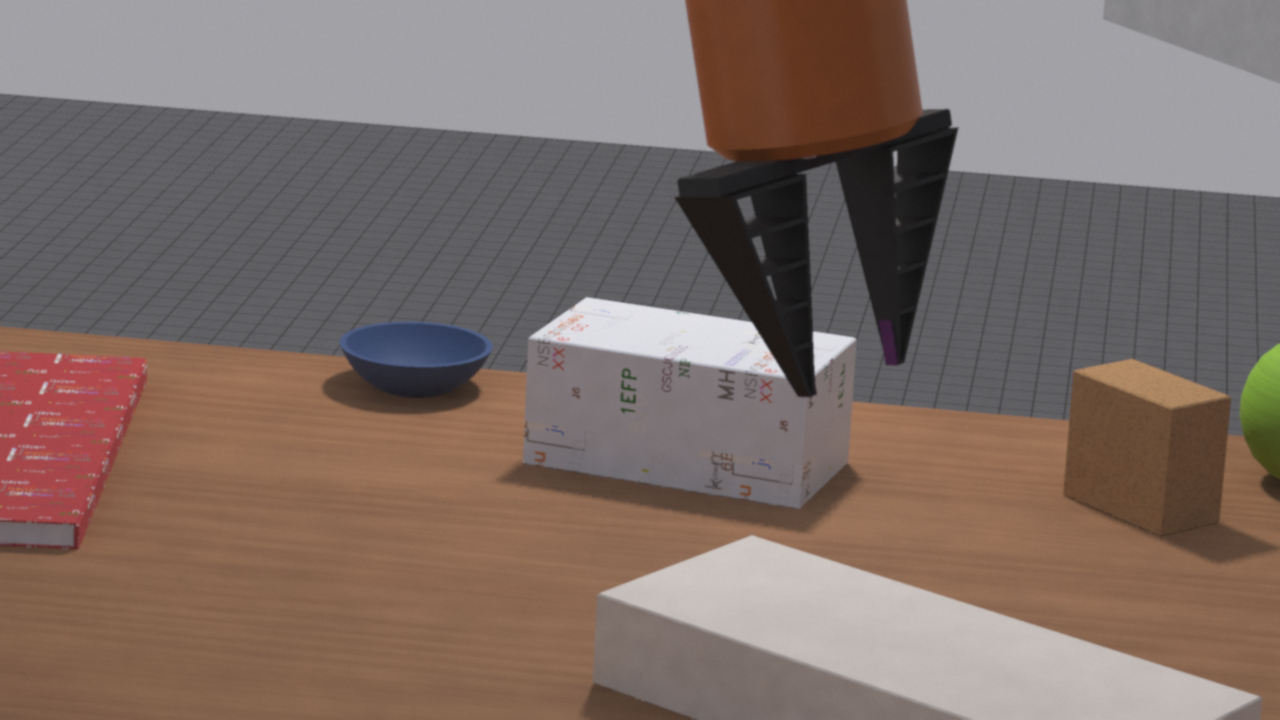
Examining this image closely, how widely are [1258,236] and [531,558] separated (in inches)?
166.90

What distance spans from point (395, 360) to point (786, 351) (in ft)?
2.63

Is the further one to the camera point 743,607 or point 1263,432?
point 1263,432

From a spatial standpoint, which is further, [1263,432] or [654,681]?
[1263,432]

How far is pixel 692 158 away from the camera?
618.4 centimetres

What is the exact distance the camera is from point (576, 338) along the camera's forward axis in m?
1.89

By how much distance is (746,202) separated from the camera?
5948mm

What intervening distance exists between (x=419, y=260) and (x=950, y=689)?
4.05 m

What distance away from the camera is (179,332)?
17.022 feet

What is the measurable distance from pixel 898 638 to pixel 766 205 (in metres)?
0.39

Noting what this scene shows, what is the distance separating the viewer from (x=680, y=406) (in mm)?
1868

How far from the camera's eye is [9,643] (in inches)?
65.14

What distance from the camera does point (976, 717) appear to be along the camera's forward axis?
1.52m

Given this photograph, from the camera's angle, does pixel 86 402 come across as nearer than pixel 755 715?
No

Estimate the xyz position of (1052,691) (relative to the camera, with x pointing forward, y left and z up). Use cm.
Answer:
(155.1, -16.0, -12.8)

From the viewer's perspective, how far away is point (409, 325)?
2037mm

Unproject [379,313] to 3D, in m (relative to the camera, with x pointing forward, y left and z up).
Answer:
(5.312, 0.346, 0.062)
